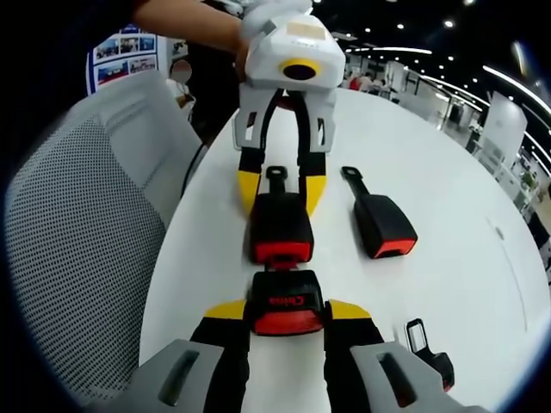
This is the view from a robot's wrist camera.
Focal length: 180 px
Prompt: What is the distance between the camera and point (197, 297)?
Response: Its depth is about 5 in.

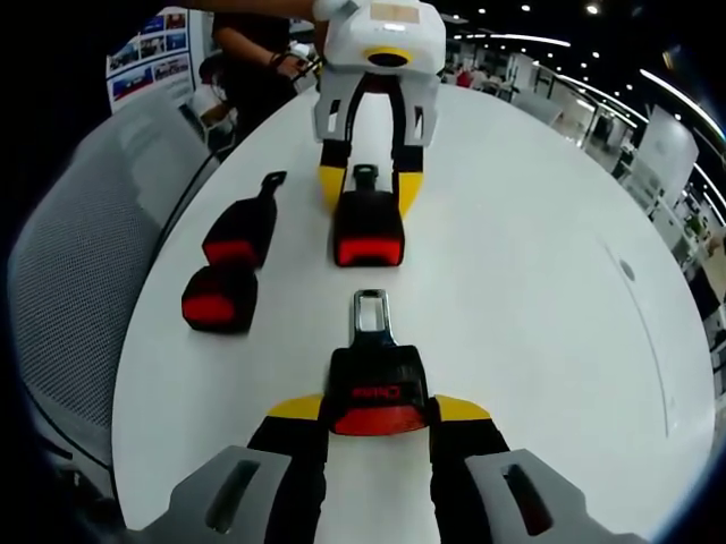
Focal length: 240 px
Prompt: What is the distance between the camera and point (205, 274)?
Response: Its depth is about 5 in.

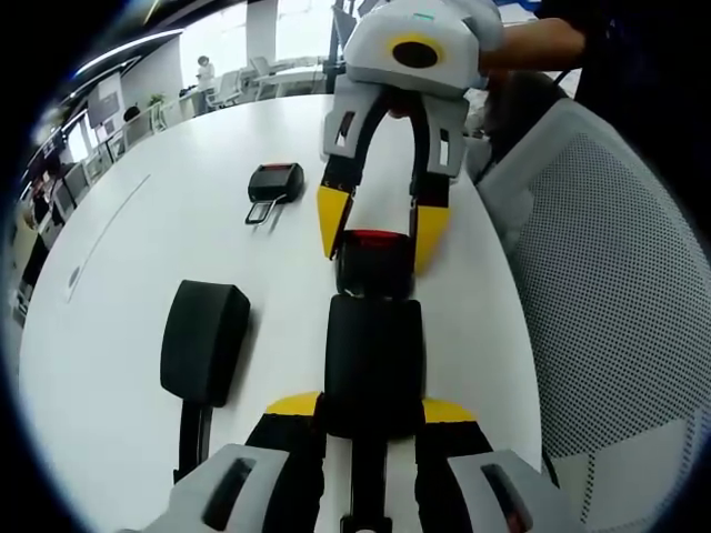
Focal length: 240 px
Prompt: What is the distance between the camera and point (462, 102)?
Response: Its depth is about 5 in.

